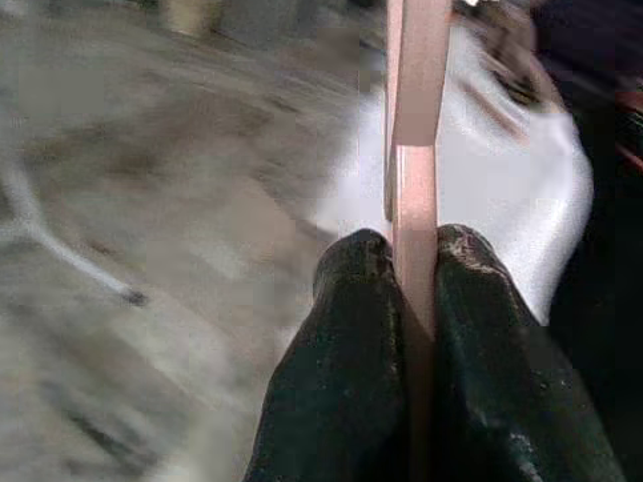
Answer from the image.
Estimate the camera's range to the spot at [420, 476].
Roughly 7.0 cm.
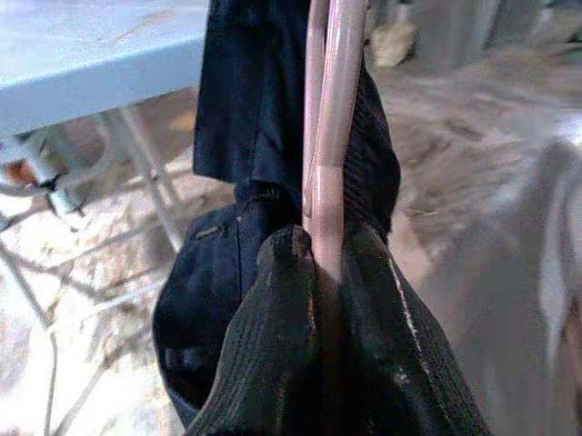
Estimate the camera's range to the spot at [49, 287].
Roughly 109.4 cm.
